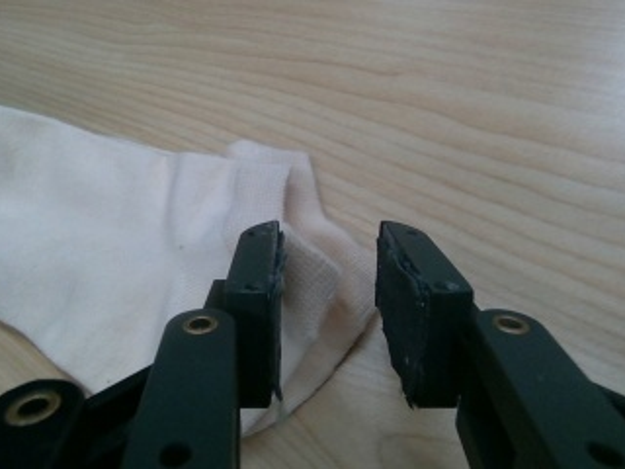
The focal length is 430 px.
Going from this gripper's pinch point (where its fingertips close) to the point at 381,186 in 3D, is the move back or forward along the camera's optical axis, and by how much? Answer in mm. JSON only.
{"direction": "forward", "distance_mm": 37}

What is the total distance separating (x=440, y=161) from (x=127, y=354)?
0.118 m

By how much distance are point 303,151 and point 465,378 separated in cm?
11.2

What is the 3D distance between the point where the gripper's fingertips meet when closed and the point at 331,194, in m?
0.044

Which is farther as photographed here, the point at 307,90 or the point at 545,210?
the point at 307,90

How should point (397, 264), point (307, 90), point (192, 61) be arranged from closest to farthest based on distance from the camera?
point (397, 264) → point (307, 90) → point (192, 61)

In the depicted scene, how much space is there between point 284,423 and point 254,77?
0.150 m

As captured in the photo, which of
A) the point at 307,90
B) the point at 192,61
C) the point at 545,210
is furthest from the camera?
the point at 192,61

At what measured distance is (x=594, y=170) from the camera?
0.450ft

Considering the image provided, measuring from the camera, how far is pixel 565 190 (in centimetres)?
13.5

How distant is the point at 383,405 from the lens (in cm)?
11.2

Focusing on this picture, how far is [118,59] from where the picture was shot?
0.752 ft

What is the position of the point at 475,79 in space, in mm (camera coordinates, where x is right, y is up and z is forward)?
(64, 61, 168)

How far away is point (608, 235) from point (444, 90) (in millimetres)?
79

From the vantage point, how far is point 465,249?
131 mm

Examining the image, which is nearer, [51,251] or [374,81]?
[51,251]

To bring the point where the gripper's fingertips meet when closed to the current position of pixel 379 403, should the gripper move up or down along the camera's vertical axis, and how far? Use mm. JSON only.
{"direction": "down", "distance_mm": 38}

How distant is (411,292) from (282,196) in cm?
6.0

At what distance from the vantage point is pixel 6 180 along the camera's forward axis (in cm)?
16.7

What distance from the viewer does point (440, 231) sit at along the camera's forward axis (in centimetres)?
13.6

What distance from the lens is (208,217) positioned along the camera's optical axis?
13.3 centimetres

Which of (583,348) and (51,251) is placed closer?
(583,348)

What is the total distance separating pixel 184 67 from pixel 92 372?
158 millimetres

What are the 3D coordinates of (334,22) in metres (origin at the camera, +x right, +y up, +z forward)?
(0.011, 0.104, 0.207)

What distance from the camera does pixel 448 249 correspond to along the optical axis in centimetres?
13.2

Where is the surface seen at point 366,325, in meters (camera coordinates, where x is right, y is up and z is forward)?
(0.014, -0.023, 0.111)

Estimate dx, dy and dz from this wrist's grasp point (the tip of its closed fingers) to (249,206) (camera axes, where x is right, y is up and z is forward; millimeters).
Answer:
(-23, 15, 14)
